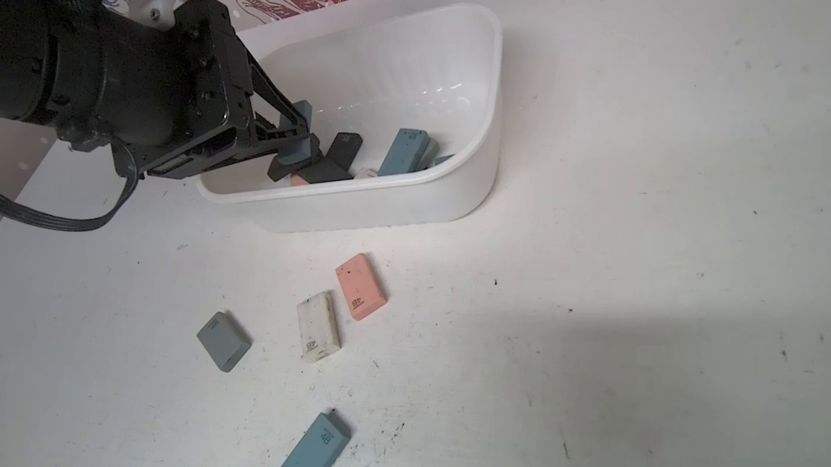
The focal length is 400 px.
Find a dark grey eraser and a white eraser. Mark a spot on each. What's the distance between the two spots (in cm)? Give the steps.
Dark grey eraser: pixel (221, 336), depth ≈ 31.0 cm
White eraser: pixel (315, 309), depth ≈ 29.4 cm
Gap in the image plane ≈ 8.2 cm
Depth gap = 31.0 - 29.4 = 1.6 cm
Distance = √(gap in the image plane² + depth gap²) = √(8.2² + 1.6²) = 8.4 cm
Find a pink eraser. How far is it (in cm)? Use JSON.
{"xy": [362, 292], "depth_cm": 28.8}
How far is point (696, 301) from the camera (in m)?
0.23
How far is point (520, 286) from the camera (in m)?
0.26
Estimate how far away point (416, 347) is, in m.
0.27
